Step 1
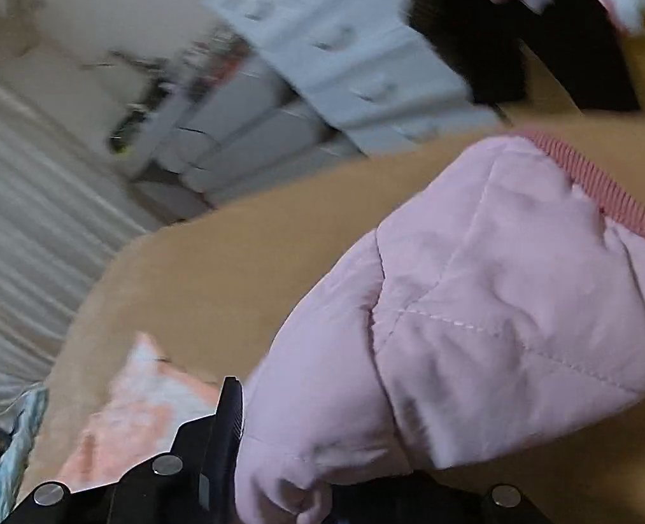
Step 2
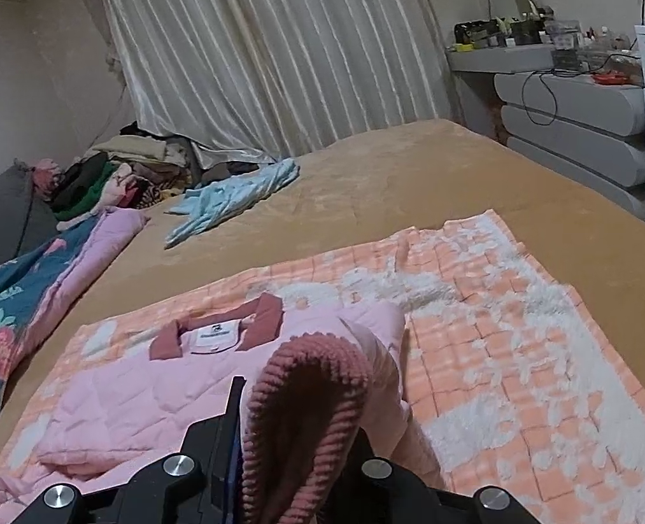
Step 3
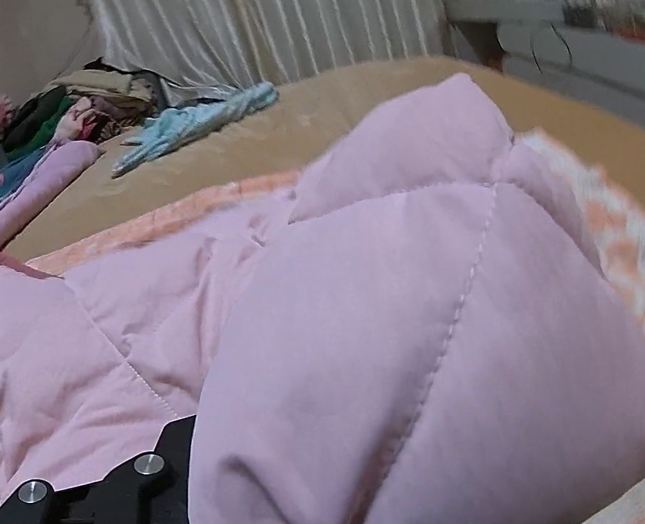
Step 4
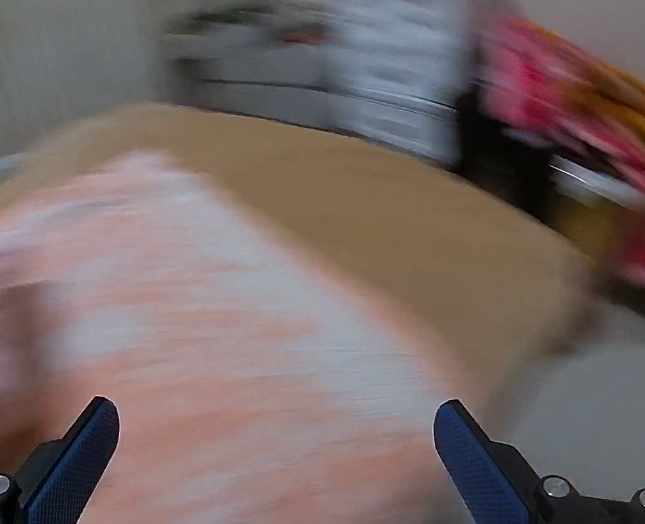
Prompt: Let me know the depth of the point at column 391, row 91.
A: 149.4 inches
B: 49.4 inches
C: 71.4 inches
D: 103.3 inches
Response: B

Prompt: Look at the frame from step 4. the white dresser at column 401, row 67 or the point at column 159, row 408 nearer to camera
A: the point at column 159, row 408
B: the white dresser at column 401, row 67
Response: A

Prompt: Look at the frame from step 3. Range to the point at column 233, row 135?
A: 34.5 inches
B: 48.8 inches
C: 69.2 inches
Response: A

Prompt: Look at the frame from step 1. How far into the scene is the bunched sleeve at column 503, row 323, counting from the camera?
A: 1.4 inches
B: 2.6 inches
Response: B

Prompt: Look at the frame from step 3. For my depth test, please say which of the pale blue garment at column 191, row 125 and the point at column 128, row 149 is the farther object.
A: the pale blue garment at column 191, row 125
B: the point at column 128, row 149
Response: B

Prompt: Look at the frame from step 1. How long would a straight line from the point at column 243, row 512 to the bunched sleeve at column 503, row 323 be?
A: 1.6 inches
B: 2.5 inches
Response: B

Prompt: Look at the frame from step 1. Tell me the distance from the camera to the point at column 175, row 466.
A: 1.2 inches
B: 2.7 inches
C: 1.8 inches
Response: B

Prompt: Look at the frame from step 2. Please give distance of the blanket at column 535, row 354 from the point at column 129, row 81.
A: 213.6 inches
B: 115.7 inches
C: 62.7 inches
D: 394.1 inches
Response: B

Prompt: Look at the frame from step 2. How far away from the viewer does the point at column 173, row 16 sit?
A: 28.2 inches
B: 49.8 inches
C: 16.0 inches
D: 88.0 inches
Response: D

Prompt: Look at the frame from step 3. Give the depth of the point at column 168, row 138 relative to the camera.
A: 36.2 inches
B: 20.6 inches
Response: A

